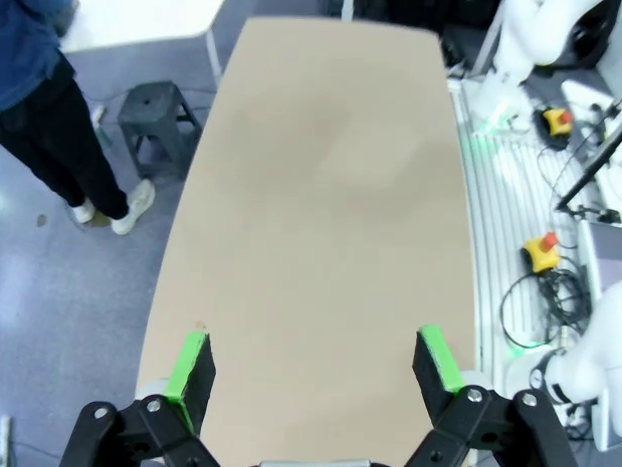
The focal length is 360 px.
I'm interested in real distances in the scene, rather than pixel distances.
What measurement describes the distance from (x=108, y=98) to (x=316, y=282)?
223.6 centimetres

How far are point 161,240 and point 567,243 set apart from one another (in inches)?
64.87

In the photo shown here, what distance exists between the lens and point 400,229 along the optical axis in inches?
27.65

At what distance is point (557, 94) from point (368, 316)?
2.534 metres

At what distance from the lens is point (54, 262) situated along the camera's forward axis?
1.593 m

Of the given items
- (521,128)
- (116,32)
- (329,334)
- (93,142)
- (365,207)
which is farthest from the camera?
(93,142)

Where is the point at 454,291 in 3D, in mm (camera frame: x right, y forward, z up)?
(271, 647, -110)

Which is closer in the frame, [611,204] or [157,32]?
[611,204]

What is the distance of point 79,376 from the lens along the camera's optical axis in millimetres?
1363

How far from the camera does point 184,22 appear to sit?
3.381ft

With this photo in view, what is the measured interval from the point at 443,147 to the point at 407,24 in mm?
1536

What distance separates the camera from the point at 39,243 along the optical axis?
1.637 meters

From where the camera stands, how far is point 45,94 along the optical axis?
836mm

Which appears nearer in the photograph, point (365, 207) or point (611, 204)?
point (365, 207)

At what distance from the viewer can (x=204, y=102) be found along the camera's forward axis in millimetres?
2047

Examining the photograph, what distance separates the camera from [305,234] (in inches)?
27.35

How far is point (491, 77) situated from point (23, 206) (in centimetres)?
244.6

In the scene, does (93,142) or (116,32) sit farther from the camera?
(93,142)

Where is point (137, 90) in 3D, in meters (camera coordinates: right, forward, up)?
(-0.846, 1.543, 0.697)

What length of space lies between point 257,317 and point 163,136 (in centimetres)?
124.4

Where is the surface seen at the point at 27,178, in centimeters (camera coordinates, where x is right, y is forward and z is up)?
(-181.8, 181.7, 36.2)

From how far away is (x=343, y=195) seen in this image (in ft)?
2.406

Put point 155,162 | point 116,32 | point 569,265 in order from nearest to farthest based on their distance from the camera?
point 569,265 < point 116,32 < point 155,162
